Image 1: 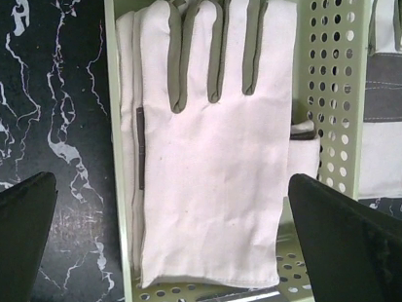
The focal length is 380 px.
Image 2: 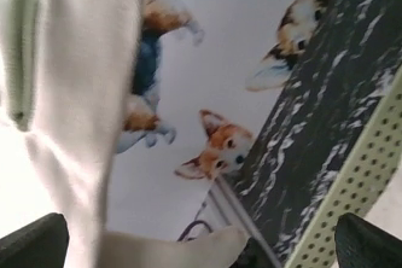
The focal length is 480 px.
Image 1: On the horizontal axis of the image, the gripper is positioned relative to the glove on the left.
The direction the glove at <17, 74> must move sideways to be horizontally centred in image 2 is right.
